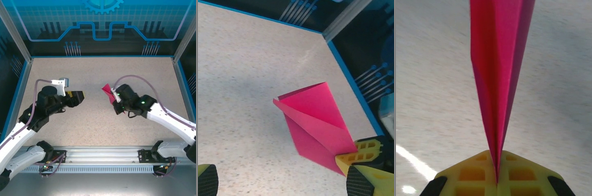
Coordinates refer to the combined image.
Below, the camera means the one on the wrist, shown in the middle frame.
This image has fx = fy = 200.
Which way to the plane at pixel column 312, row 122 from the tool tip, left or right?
right
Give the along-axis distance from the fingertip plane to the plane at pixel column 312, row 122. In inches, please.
6.1
